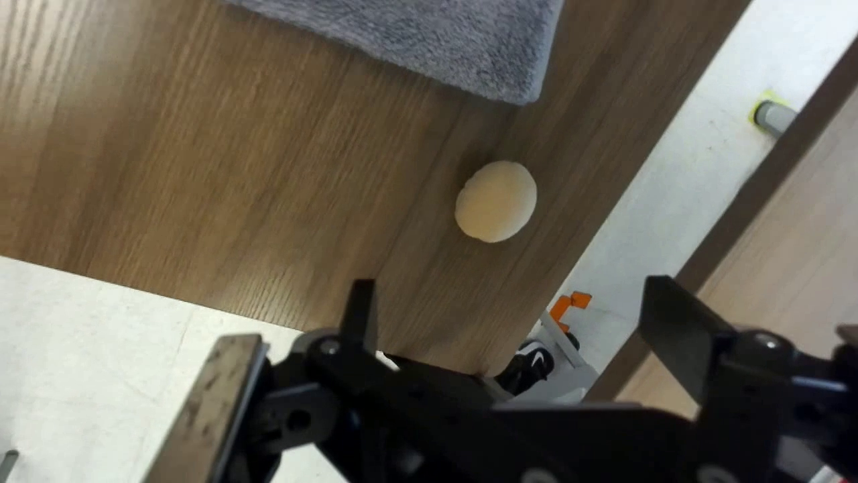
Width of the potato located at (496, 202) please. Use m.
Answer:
About 0.057 metres, judging by the image.
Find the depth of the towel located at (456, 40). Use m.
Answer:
It's 0.265 metres away.
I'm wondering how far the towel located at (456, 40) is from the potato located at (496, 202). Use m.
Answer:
It comes to 0.096 metres.
